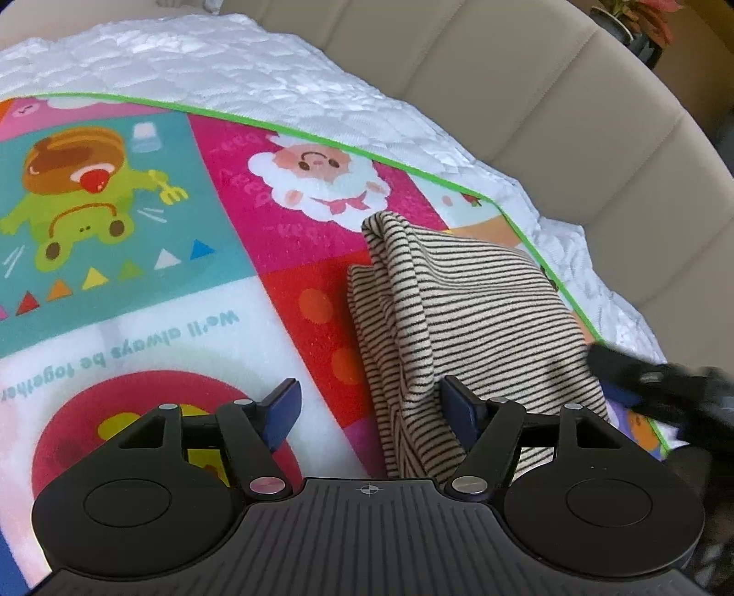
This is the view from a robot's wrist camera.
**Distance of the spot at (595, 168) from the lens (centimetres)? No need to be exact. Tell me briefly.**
Looks like 42 cm.

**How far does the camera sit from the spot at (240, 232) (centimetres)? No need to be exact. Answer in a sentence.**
It's about 21 cm away.

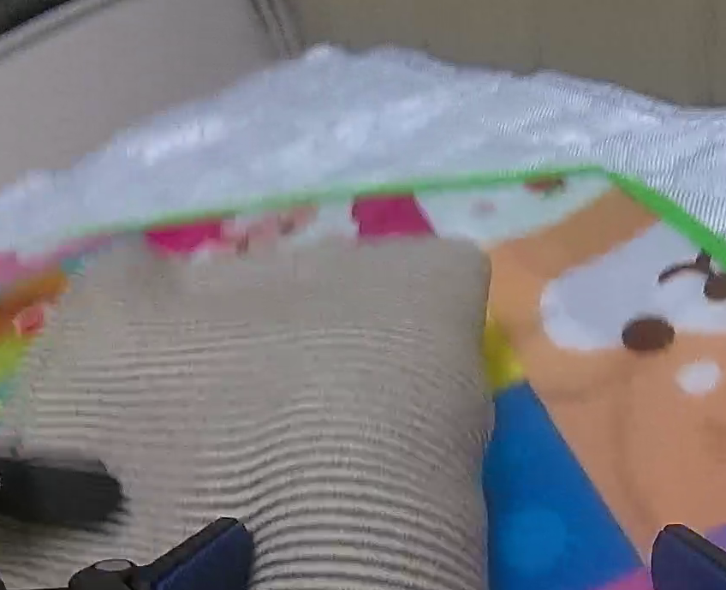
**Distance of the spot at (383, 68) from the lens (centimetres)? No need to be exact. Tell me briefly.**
Looks like 73 cm.

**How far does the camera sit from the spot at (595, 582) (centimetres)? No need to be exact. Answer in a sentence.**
It's about 17 cm away.

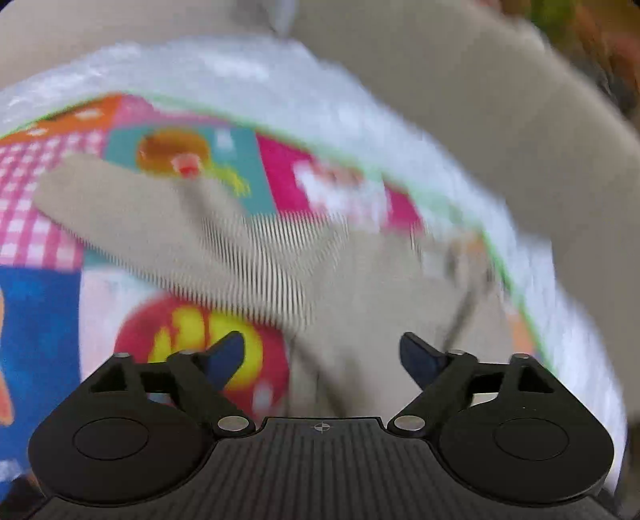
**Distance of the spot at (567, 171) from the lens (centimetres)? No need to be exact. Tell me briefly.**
Looks like 39 cm.

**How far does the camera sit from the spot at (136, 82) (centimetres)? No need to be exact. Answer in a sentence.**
It's about 37 cm away.

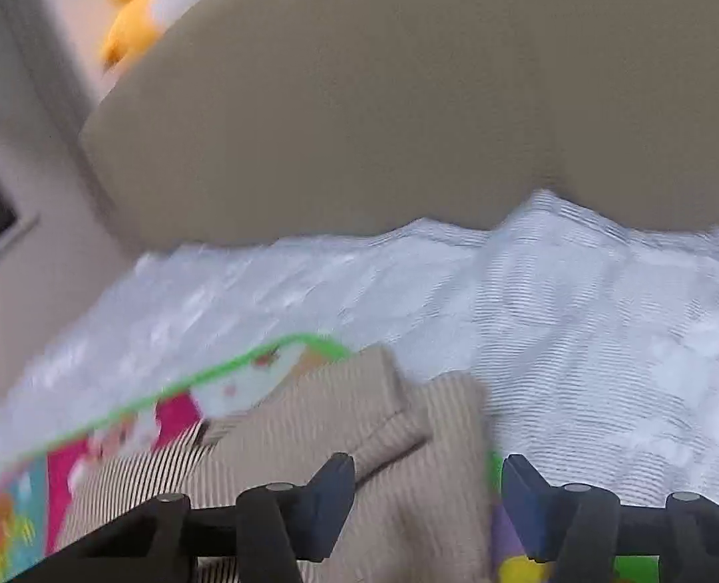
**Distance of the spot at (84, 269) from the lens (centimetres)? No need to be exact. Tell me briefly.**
Looks like 163 cm.

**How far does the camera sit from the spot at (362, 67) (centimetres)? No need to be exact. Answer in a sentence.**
It's about 41 cm away.

